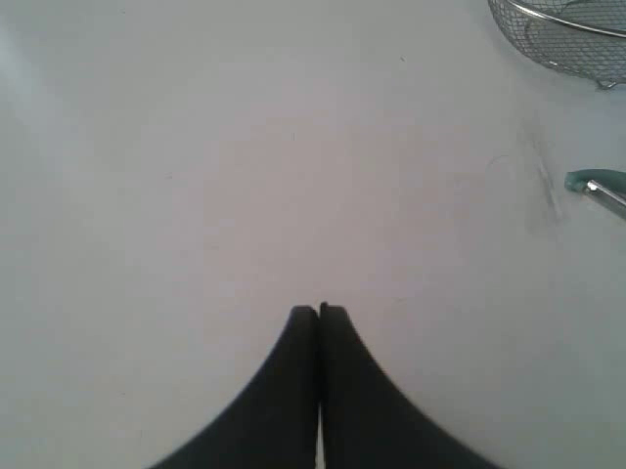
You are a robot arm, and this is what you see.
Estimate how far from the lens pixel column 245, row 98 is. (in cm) 36.8cm.
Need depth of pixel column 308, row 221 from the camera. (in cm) I'd say 28.3cm.
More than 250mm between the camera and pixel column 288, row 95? Yes.
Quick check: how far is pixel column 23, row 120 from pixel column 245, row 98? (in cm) They're about 16.6cm apart.
